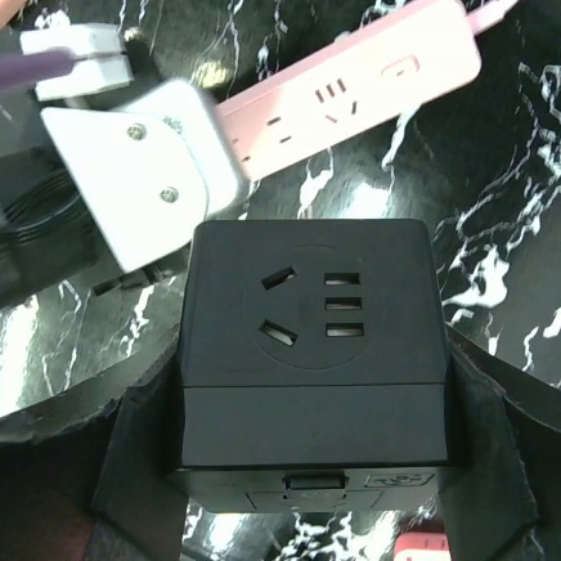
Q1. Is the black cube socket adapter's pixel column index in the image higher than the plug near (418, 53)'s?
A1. No.

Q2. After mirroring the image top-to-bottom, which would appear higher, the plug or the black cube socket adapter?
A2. The black cube socket adapter.

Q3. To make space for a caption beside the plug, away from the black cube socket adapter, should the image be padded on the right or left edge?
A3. Right.

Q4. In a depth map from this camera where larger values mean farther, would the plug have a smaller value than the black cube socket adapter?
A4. No.

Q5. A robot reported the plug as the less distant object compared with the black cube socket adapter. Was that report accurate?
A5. No.

